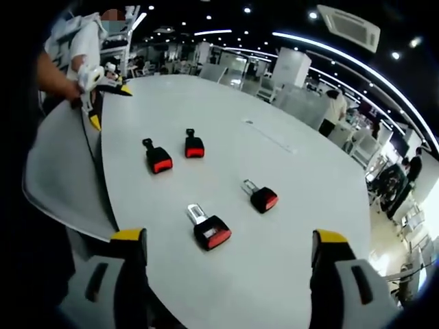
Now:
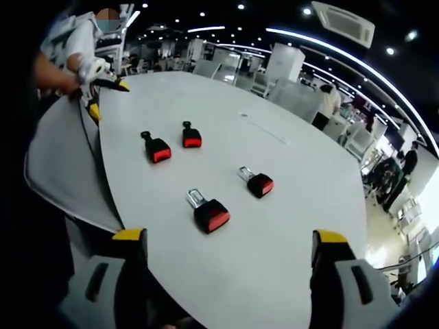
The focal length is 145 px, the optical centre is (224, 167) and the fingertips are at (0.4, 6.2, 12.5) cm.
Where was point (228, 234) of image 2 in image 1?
[229, 250]
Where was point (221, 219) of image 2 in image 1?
[222, 237]
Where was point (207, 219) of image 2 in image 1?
[207, 237]
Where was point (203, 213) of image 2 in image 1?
[203, 230]
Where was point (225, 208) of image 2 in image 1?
[226, 226]
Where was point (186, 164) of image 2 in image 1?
[188, 175]
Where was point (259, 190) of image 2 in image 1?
[263, 206]
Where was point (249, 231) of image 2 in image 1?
[250, 248]
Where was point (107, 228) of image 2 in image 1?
[106, 240]
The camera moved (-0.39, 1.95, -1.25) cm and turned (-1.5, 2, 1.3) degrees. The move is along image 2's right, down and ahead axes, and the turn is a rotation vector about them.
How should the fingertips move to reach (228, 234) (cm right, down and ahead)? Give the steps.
Same point in image 1: (229, 250)
Lens distortion: too large to triangulate
Estimated depth ≈ 23.2 cm
Right of the camera ≈ 0.7 cm
Down from the camera ≈ 11.4 cm
From the fingertips = (right, down, depth) - fingertips = (0.7, 11.4, 23.2) - (0.4, 6.2, 12.5) = (0.3, 5.2, 10.7) cm
Would closing now pinch that exact spot? no
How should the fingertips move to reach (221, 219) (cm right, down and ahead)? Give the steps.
Same point in image 1: (222, 237)
Lens distortion: too large to triangulate
Estimated depth ≈ 22.8 cm
Right of the camera ≈ -0.5 cm
Down from the camera ≈ 8.5 cm
From the fingertips = (right, down, depth) - fingertips = (-0.5, 8.5, 22.8) - (0.4, 6.2, 12.5) = (-0.9, 2.3, 10.3) cm
Would closing now pinch that exact spot? no
